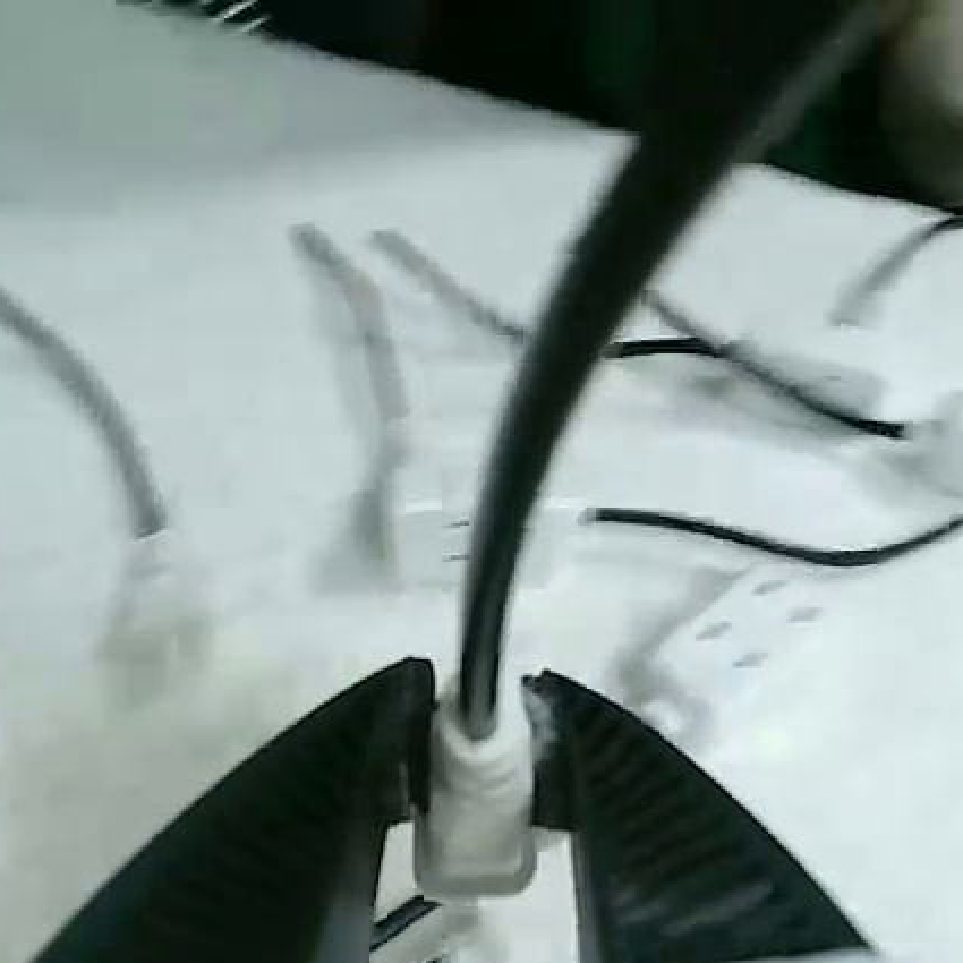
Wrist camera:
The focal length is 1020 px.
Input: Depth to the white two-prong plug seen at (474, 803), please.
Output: 12.2 centimetres
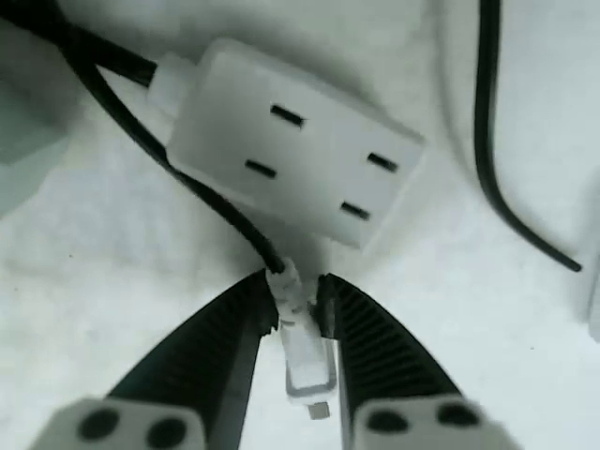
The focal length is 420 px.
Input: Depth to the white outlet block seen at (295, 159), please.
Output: 9.7 centimetres
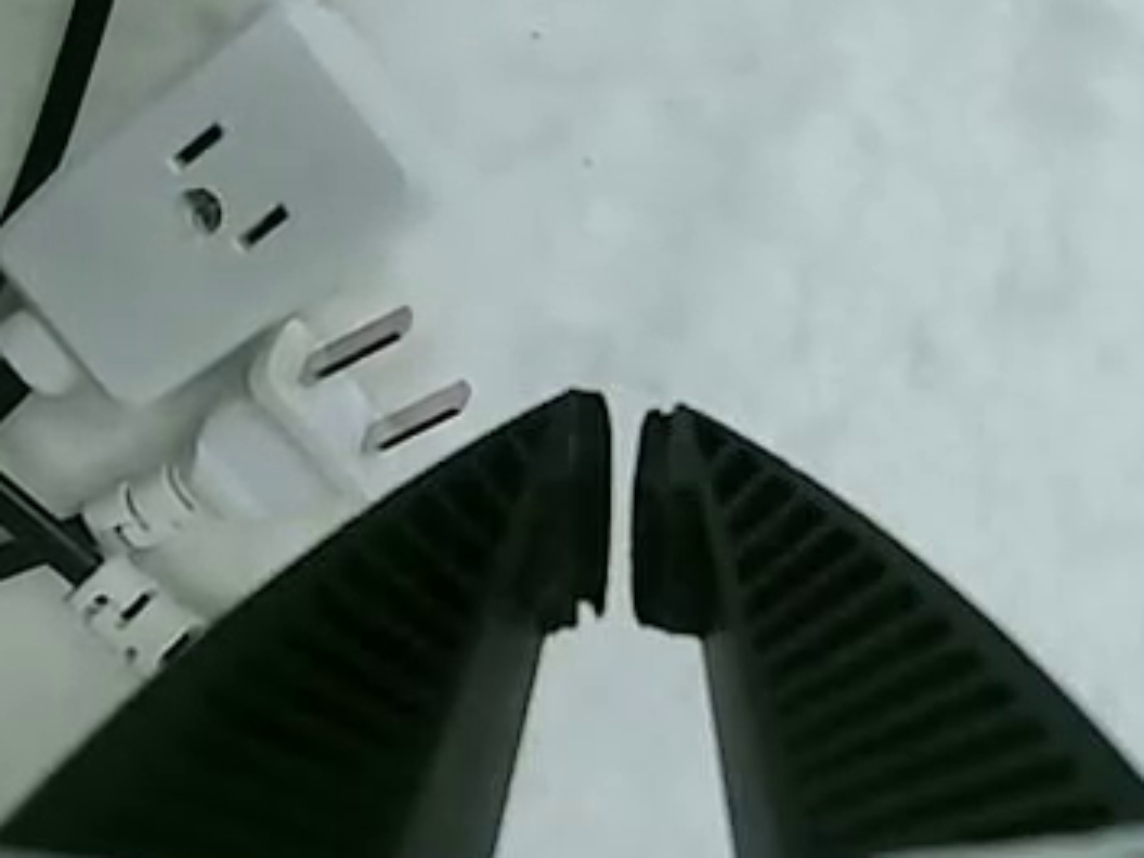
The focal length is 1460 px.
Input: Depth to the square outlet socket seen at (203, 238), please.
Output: 17.3 centimetres
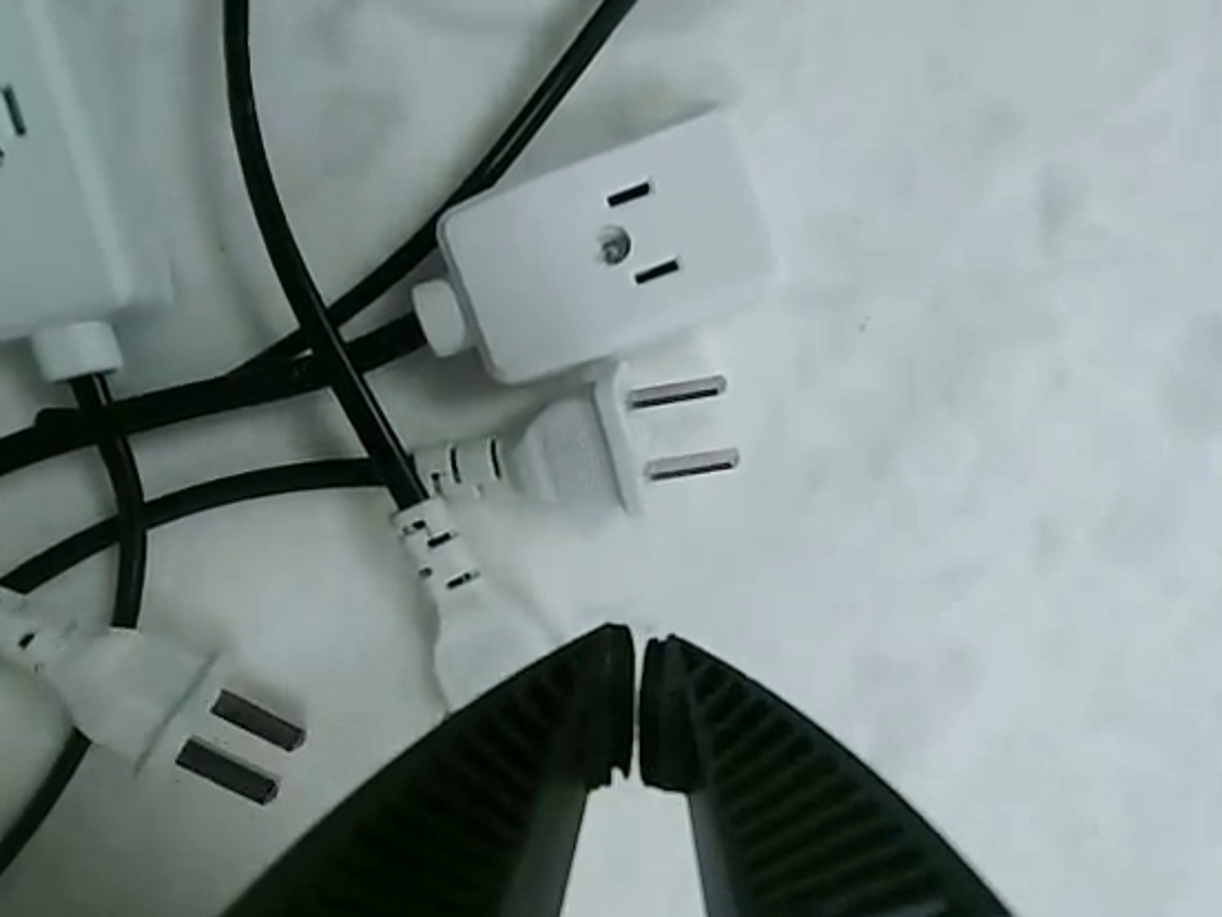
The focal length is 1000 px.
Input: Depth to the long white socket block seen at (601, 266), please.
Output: 15.0 centimetres
